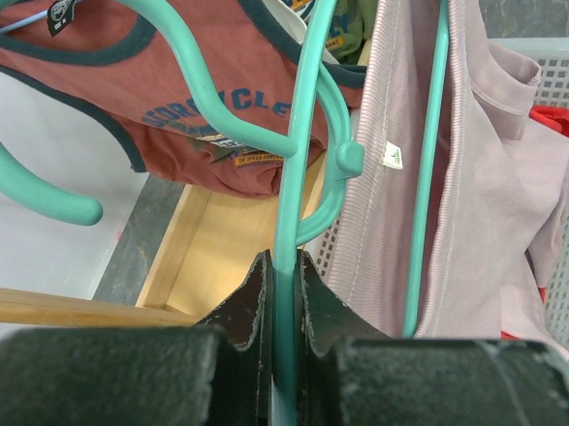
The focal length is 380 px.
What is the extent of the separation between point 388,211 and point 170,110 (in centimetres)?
30.5

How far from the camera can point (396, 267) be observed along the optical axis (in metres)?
0.20

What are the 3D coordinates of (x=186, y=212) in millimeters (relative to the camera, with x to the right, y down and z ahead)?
(-156, -1, 610)

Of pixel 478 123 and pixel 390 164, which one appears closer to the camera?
pixel 390 164

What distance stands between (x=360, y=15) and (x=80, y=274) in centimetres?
63.1

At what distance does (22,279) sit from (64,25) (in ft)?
1.56

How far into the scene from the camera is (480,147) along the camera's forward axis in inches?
9.96

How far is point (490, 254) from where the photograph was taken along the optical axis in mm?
281

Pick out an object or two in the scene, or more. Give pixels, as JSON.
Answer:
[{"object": "hanger", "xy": [287, 202]}]

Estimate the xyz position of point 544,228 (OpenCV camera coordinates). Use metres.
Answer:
(0.258, 0.016, 0.369)

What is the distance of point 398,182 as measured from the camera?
0.635 feet

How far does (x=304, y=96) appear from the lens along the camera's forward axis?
0.12 metres

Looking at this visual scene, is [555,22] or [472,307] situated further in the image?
[555,22]

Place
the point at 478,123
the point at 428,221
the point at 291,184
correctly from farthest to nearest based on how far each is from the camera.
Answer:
the point at 478,123 > the point at 428,221 > the point at 291,184

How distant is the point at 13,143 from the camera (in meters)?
0.56

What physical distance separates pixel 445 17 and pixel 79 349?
0.22 m

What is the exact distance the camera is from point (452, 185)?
0.634 ft

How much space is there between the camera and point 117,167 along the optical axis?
0.70m
